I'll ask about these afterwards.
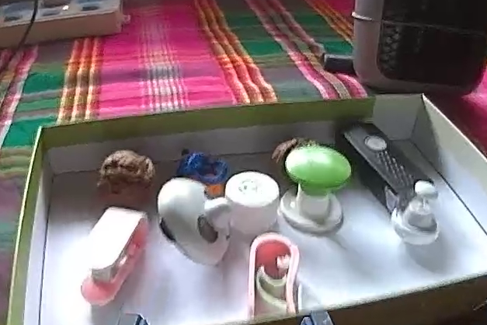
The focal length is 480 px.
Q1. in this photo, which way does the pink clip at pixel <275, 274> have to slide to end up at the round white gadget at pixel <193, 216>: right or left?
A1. left

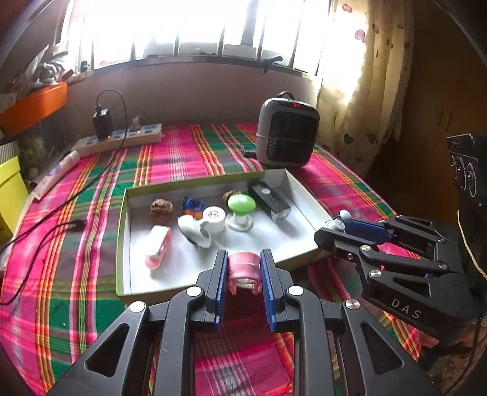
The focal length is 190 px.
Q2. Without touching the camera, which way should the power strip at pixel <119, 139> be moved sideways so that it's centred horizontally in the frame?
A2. right

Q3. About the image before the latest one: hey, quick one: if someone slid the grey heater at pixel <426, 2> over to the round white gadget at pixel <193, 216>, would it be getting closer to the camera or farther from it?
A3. closer

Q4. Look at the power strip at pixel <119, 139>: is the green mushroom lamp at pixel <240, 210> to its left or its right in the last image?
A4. right

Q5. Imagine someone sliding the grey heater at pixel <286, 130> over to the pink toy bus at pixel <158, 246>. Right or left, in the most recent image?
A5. left

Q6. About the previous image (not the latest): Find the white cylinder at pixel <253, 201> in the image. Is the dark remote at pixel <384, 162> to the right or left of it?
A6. right

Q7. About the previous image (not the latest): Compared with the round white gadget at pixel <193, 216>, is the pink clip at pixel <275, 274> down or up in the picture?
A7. down

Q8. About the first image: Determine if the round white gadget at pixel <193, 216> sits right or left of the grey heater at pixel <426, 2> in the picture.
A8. left

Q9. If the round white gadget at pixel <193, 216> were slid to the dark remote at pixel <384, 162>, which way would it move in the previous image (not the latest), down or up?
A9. up

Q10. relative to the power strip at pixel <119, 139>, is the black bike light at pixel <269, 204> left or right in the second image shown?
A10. right

